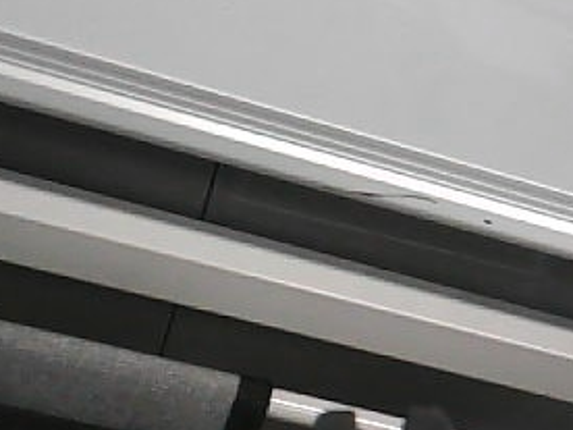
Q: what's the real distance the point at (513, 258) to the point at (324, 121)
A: 75 mm
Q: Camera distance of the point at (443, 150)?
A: 280 mm
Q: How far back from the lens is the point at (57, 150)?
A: 302 mm
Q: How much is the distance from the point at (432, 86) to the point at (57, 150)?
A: 111 mm
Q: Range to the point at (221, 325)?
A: 336 mm
